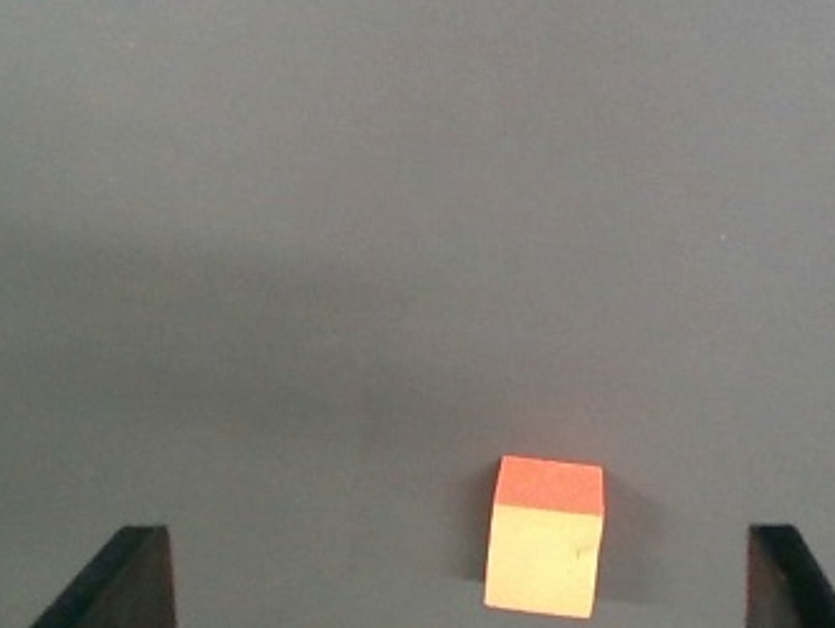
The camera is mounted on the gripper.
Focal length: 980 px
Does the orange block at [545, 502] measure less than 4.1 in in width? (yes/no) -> Yes.
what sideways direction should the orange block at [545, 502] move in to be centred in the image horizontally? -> Left.
